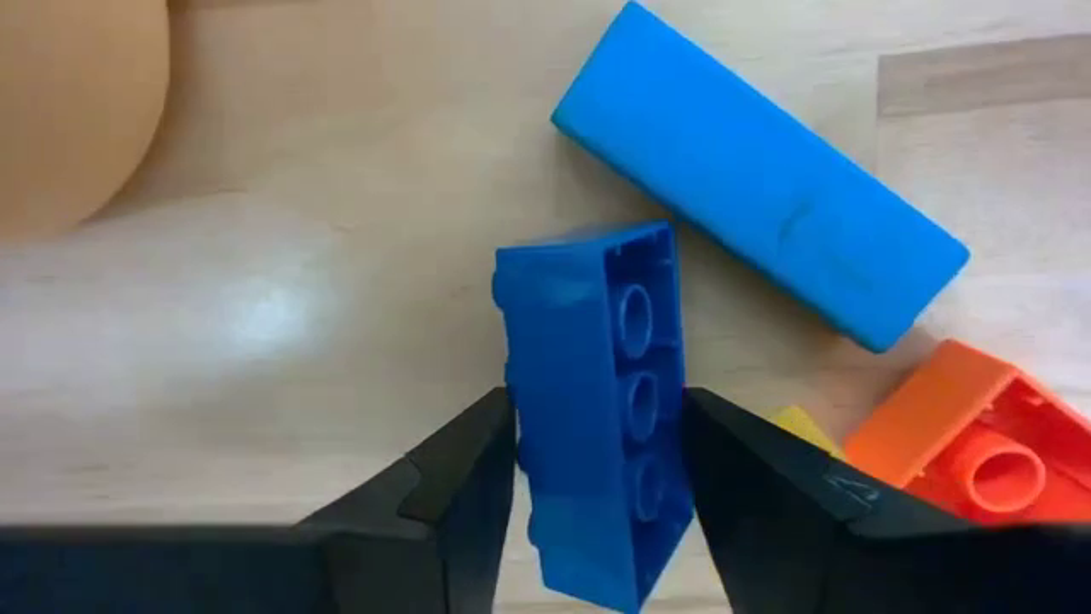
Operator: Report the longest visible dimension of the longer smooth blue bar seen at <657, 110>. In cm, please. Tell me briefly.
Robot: That's around 7.4 cm.
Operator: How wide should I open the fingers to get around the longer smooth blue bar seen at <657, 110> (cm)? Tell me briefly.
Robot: Somewhere near 2.4 cm.
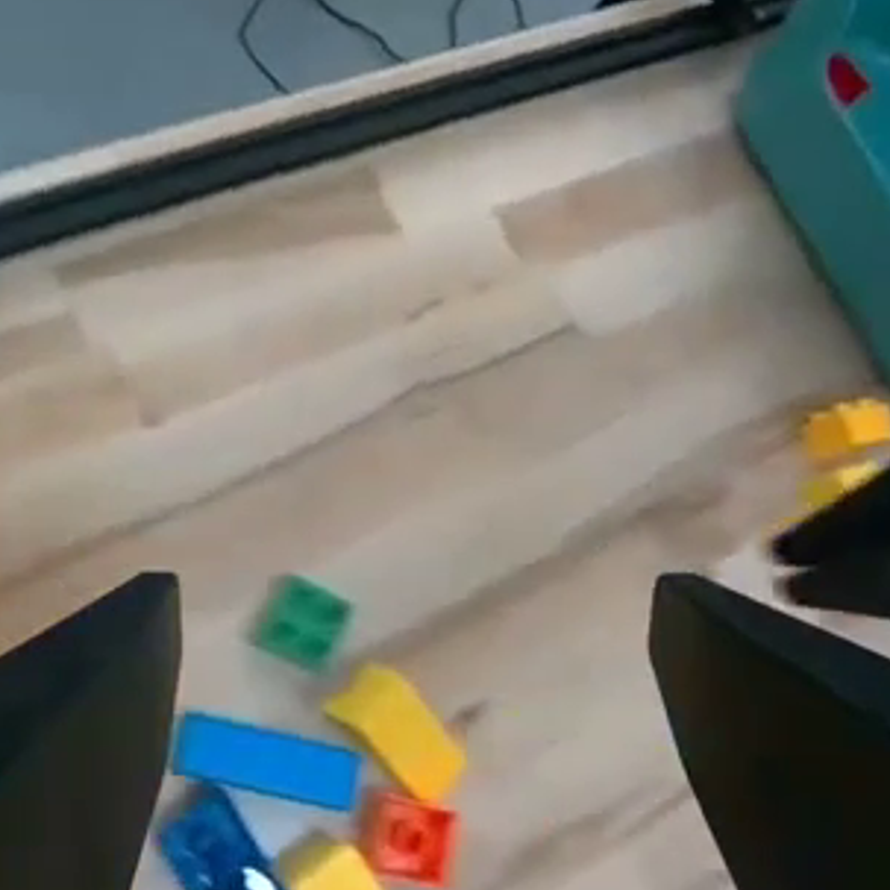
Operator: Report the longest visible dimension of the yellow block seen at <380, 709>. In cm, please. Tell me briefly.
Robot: That's around 6.5 cm.
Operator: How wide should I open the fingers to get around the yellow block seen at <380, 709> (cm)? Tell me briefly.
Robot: Somewhere near 3.0 cm.
